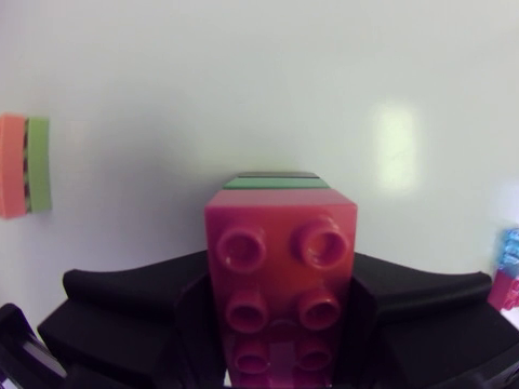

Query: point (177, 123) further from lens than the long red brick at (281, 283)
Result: yes
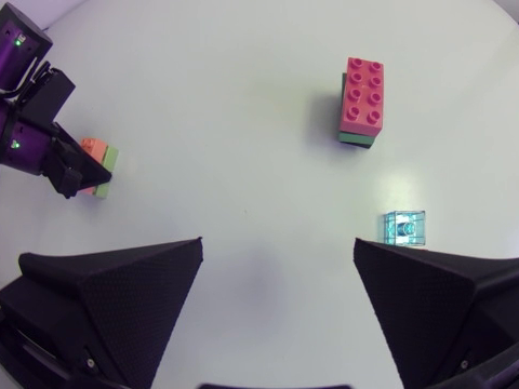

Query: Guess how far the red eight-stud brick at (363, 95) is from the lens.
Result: 166 millimetres
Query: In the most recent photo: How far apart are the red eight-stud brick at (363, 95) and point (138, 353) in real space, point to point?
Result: 204 millimetres
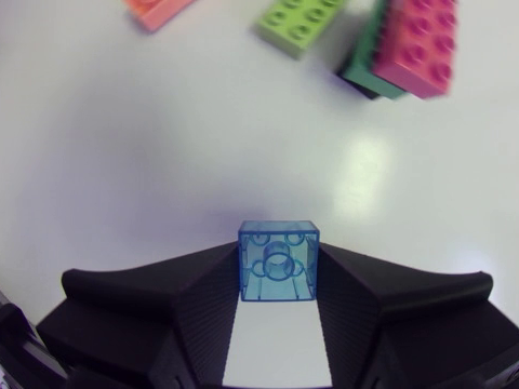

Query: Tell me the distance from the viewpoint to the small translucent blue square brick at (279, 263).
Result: 98 millimetres
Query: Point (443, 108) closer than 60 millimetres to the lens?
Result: no
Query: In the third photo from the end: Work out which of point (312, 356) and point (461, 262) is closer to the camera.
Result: point (312, 356)
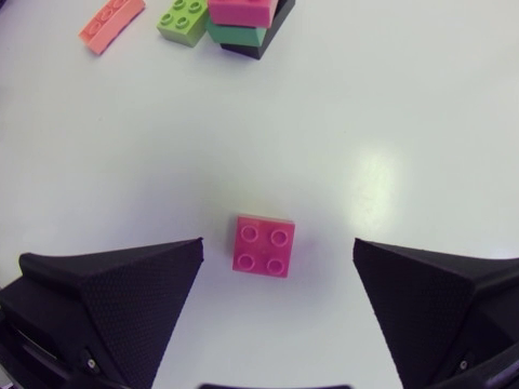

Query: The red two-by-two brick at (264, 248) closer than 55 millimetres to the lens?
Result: no
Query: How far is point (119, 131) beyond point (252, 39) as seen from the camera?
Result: 41 millimetres
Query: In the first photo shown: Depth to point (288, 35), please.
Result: 101 millimetres
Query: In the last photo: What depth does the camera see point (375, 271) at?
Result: 90 millimetres
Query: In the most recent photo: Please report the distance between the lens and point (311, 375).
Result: 147 millimetres
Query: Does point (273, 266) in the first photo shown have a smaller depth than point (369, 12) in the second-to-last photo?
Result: yes
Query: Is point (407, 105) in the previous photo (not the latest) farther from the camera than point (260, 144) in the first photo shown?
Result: yes
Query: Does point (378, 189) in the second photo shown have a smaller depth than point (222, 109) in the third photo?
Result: no
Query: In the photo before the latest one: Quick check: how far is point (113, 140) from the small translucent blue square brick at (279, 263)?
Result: 130 millimetres
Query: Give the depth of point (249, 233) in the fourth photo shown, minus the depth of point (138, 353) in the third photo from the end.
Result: 71 millimetres
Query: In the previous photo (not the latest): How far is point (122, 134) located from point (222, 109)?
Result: 69 millimetres
